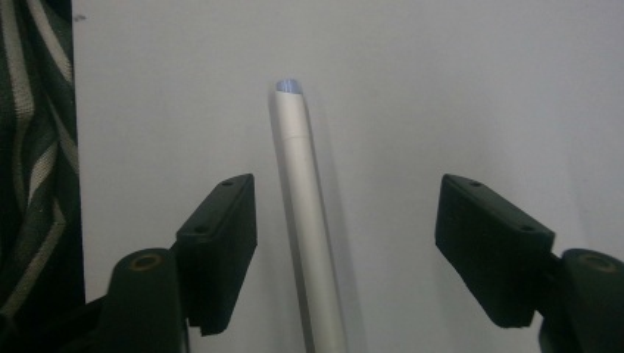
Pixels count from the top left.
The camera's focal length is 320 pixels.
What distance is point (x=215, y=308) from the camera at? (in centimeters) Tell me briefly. It's about 7.2 centimetres away.
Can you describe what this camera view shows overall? A slim white stick-like object with a bluish tip lies between two dark gripper jaws, running up from the bottom edge of the view. The background is plain and pale, and some dark striped fabric shows along the left edge. The lighting is dim, with soft shadows beside the object.
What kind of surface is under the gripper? A plain, pale grey-white flat surface.
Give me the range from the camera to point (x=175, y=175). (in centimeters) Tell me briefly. The camera is 14.7 centimetres from point (x=175, y=175).
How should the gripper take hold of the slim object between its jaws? Close gently across its narrow sides.
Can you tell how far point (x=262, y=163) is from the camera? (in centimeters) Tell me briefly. Around 15.1 centimetres.
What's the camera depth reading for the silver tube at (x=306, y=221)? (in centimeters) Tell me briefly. Around 14.6 centimetres.
